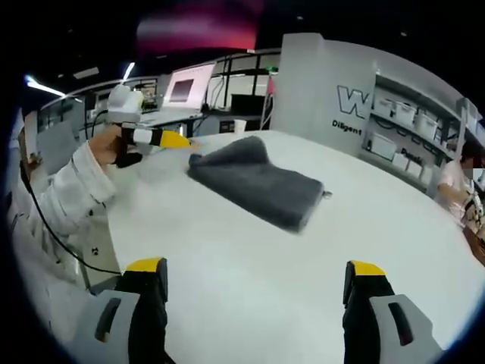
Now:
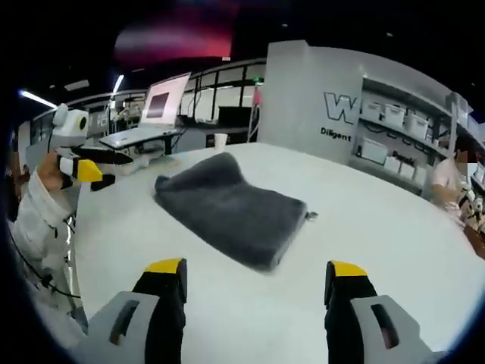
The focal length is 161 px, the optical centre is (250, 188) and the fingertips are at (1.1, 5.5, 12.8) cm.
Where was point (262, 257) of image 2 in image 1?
[291, 221]
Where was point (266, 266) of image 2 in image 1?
[295, 227]
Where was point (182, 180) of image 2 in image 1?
[215, 158]
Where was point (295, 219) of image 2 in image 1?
[316, 194]
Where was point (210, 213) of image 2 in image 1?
[244, 186]
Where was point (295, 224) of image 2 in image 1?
[316, 198]
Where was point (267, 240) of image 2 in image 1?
[296, 206]
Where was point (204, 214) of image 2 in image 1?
[239, 186]
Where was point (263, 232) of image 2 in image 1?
[291, 201]
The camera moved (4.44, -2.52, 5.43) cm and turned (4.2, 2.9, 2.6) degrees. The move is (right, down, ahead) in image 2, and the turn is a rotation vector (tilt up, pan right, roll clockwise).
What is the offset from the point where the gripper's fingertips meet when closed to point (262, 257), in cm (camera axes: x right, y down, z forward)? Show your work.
Match in image 1: (291, 221)
Lens distortion: too large to triangulate
Depth by eye: about 21.1 cm
Right of the camera: about 1.7 cm
Down from the camera: about 9.8 cm
From the fingertips = (right, down, depth) - fingertips = (1.7, 9.8, 21.1) - (1.1, 5.5, 12.8) = (0.6, 4.3, 8.3) cm
Between the fingers? no
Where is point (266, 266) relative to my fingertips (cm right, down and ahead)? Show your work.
Match in image 1: (295, 227)
Lens distortion: too large to triangulate
Depth by eye: about 21.3 cm
Right of the camera: about 2.4 cm
Down from the camera: about 11.4 cm
From the fingertips = (right, down, depth) - fingertips = (2.4, 11.4, 21.3) - (1.1, 5.5, 12.8) = (1.3, 5.9, 8.5) cm
Between the fingers? no
